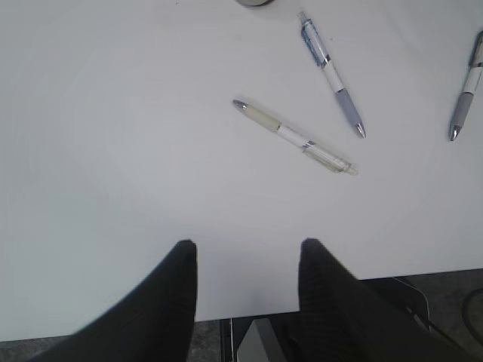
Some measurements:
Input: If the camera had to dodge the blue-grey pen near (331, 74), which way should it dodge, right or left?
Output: Left
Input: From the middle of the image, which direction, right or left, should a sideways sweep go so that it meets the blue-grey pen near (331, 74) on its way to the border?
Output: Right
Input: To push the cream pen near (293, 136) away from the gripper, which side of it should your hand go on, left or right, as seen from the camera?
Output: Left
